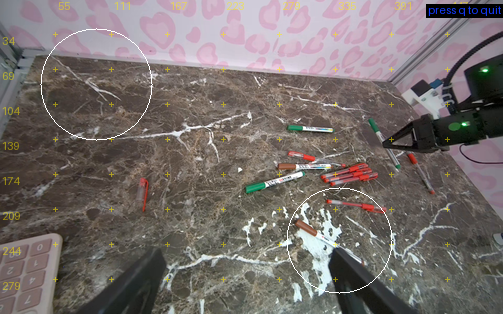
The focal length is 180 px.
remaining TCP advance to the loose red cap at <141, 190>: 17.1 cm
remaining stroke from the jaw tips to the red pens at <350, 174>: 29.1 cm
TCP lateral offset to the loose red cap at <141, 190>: left 16.2 cm
